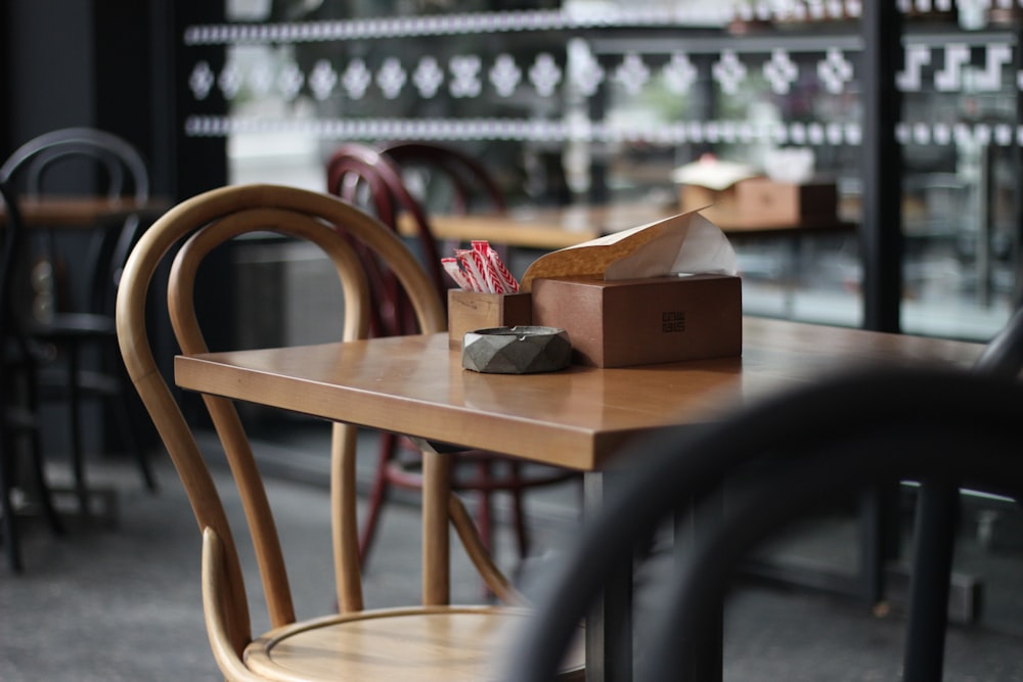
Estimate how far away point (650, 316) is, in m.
3.041
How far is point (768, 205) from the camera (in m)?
5.111
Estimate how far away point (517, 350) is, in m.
2.983
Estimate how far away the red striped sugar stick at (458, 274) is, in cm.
314.0
